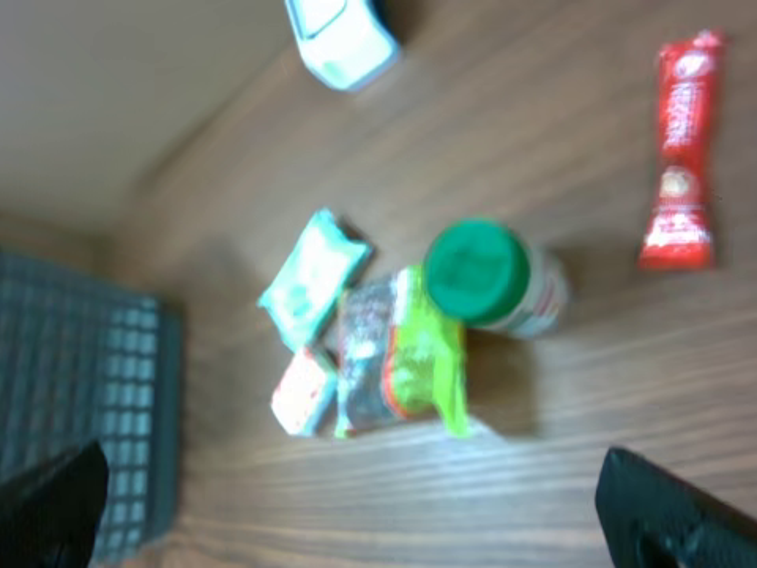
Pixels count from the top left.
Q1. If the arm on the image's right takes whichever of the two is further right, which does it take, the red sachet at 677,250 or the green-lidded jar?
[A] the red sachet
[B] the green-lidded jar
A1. A

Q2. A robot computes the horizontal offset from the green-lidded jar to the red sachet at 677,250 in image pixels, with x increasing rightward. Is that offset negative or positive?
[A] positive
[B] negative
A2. A

